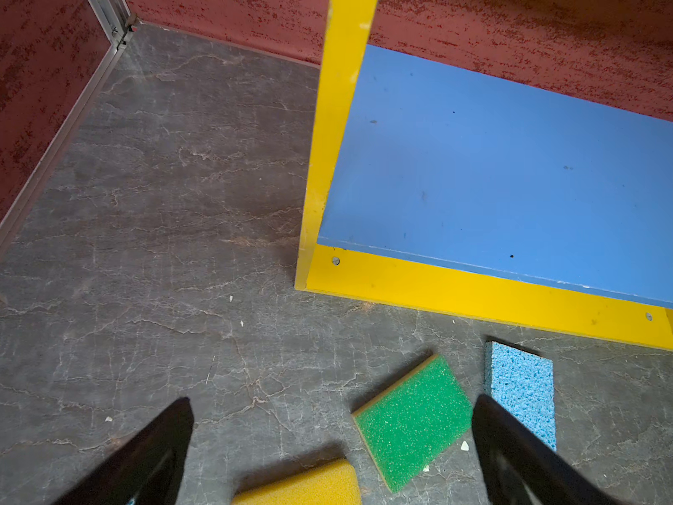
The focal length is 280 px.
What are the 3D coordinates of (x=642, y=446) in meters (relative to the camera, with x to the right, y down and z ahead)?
(0.355, 0.209, 0.336)

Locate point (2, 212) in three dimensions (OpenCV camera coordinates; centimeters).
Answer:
(-41.3, -4.7, 34.3)

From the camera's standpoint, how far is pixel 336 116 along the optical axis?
103 millimetres

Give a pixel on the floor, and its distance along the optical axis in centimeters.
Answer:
[150, 219], 32.9 centimeters

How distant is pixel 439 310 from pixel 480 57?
37.8cm

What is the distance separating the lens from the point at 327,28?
0.08m

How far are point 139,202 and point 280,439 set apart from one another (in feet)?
0.96

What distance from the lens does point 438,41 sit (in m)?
0.43

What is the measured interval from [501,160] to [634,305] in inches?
12.57

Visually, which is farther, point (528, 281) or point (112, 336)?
point (112, 336)

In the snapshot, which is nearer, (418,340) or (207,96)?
(418,340)

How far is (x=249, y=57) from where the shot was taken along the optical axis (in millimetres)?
441

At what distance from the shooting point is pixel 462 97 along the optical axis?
0.896 feet

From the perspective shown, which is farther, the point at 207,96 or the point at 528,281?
the point at 207,96

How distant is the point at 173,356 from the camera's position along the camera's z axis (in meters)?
0.28

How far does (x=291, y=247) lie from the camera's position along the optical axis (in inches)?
13.63

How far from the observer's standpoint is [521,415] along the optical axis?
31.0 cm

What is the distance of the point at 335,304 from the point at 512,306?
22.2 centimetres

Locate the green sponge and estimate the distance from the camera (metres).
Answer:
[412,420], 0.285 metres
